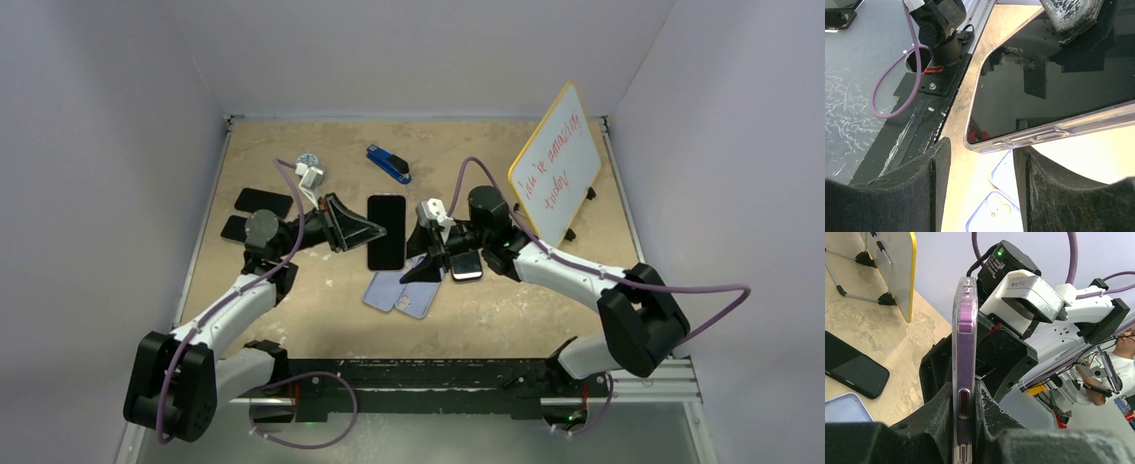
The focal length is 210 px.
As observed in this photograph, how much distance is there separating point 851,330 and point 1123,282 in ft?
2.672

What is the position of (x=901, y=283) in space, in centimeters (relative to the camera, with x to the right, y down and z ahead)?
(-17.6, -14.5, 46.4)

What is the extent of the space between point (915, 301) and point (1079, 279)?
1.839 feet

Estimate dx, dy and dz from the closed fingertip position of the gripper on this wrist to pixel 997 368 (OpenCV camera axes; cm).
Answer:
(3.0, -0.2, 9.1)

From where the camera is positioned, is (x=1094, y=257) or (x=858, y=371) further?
(x=1094, y=257)

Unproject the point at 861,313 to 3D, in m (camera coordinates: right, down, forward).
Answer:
(-0.278, -0.081, 0.480)

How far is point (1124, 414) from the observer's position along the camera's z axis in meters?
2.801

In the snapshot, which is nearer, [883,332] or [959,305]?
[959,305]

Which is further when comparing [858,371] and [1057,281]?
[1057,281]

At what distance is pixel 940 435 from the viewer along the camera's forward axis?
0.070 metres

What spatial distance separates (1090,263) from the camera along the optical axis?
26.58 inches

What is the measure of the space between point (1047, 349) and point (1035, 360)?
0.297 meters

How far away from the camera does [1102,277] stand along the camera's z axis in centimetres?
69.2

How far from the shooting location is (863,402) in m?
0.361

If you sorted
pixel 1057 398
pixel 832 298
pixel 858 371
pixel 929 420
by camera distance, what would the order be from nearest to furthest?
pixel 929 420, pixel 858 371, pixel 832 298, pixel 1057 398

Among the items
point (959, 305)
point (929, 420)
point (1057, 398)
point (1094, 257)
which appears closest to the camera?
point (929, 420)

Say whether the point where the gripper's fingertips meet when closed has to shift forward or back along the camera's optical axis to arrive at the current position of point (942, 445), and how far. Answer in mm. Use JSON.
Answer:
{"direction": "back", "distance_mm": 71}

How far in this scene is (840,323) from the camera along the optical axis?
420mm

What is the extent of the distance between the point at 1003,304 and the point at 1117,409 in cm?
335.7

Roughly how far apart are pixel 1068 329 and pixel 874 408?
0.445 metres

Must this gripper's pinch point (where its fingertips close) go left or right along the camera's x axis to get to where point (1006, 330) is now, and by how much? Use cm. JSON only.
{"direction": "right", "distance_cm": 3.8}

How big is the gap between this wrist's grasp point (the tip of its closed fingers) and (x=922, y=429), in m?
0.082

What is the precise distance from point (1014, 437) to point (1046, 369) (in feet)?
2.951

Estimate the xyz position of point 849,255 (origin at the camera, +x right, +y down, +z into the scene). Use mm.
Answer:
(-360, -255, 566)

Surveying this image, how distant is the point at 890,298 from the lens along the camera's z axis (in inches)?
22.06

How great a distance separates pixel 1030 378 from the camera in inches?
36.05

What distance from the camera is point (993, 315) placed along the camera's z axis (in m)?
0.219
